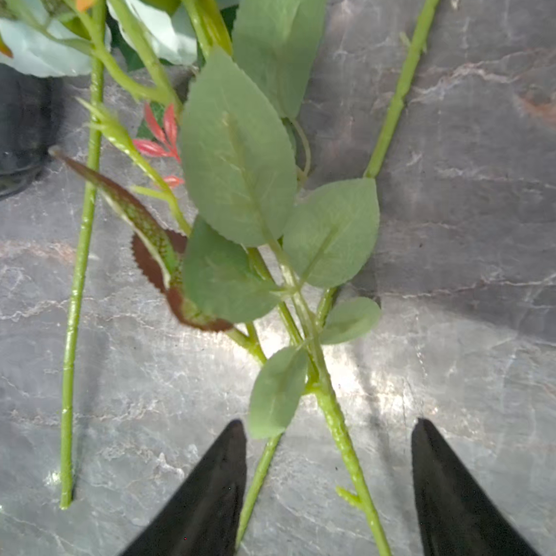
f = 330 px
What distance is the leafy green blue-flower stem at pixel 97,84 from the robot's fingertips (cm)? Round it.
17
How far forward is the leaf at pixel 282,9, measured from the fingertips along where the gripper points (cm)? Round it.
8
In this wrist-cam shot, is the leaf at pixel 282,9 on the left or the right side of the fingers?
left
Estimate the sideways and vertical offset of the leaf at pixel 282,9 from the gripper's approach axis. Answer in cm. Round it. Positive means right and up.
-2, 11
